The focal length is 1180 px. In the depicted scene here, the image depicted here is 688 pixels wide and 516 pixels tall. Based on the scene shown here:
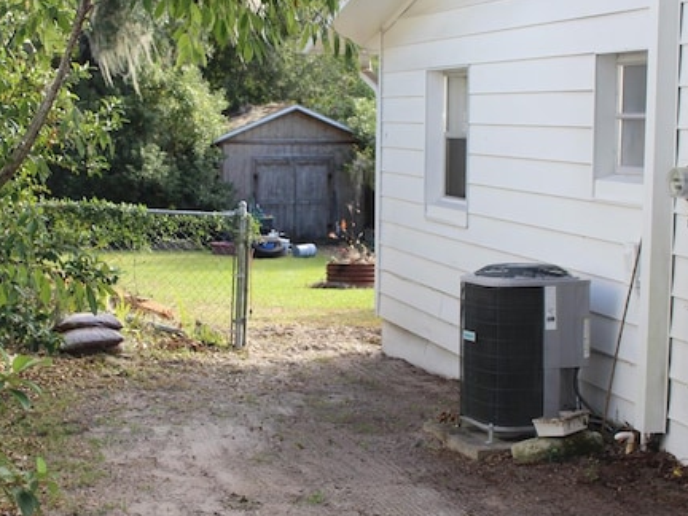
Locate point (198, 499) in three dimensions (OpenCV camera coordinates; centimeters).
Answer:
(-83, 137, 668)

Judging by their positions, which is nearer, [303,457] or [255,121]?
[303,457]

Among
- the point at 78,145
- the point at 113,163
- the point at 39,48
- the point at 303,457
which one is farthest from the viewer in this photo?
the point at 113,163

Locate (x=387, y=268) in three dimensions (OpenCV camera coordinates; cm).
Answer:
(45, 11, 1213)

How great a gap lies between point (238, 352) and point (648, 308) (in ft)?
17.9

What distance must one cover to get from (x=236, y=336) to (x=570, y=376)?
502 cm

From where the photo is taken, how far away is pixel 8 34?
697cm

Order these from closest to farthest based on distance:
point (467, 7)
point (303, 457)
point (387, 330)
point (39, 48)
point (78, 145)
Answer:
point (78, 145) < point (39, 48) < point (303, 457) < point (467, 7) < point (387, 330)

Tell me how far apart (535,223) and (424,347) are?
110 inches

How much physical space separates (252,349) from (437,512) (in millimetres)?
5744

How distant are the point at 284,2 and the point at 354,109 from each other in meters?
26.3

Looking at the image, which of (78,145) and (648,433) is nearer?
(78,145)

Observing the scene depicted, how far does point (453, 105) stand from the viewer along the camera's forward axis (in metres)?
10.9

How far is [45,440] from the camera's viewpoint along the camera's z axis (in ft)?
25.8

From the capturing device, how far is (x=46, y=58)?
610 centimetres

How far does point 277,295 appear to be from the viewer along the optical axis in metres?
18.6

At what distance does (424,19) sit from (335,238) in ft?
61.0

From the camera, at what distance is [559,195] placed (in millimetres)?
8377

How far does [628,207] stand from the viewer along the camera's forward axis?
7.47m

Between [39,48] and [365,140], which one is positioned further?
[365,140]

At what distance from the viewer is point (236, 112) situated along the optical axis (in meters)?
34.9

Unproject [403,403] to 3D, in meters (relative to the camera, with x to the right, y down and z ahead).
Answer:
(0.48, 1.16, 9.43)

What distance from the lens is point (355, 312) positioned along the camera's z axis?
52.9 ft
